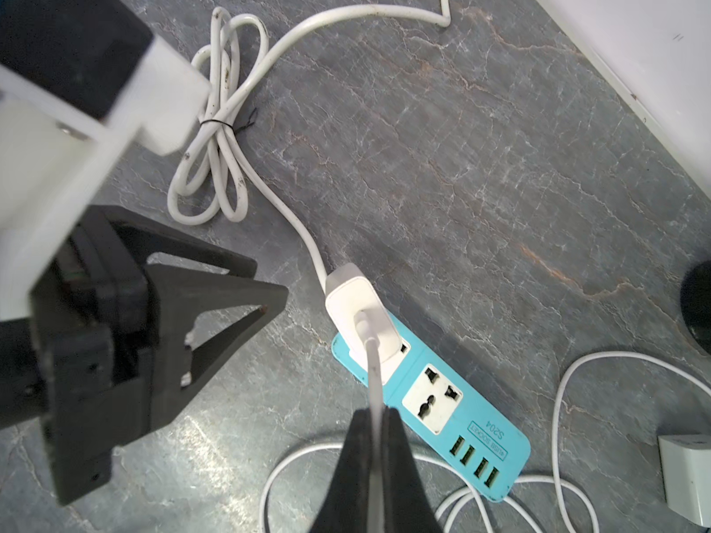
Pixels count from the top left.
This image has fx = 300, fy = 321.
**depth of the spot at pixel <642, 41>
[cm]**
29.1

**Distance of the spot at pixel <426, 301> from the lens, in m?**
0.248

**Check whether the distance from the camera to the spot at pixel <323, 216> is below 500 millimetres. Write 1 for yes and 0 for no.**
1

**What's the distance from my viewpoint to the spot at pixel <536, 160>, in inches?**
10.7

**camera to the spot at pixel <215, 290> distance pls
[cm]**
12.7

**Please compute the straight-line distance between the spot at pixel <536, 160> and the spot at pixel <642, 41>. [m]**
0.178

